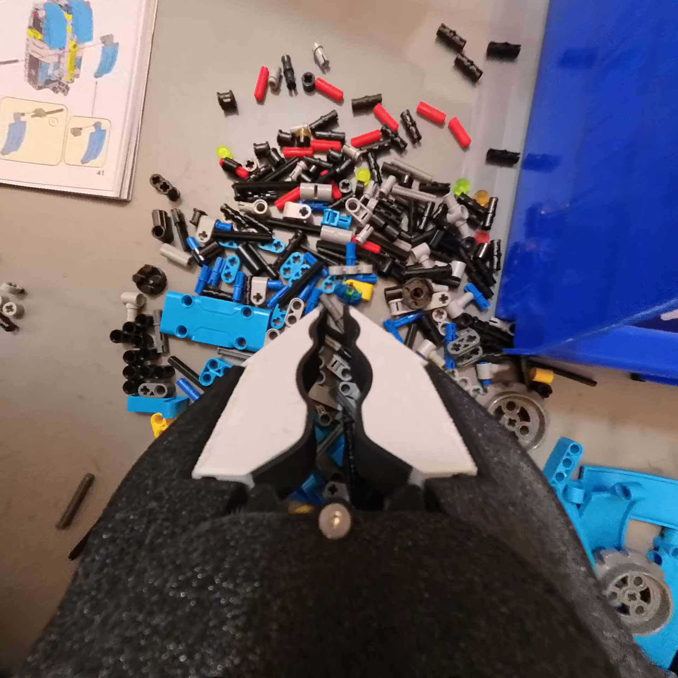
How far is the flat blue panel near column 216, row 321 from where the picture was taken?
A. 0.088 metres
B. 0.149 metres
B.

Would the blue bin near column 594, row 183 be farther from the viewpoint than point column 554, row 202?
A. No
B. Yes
A.

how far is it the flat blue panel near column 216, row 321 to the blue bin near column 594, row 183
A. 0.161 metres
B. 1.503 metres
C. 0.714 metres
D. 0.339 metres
A.

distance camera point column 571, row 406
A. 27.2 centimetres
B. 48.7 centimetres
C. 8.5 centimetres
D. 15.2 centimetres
D.

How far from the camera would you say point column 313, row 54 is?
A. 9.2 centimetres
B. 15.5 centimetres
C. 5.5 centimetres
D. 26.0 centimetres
B.

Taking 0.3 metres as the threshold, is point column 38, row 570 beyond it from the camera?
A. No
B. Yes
A.

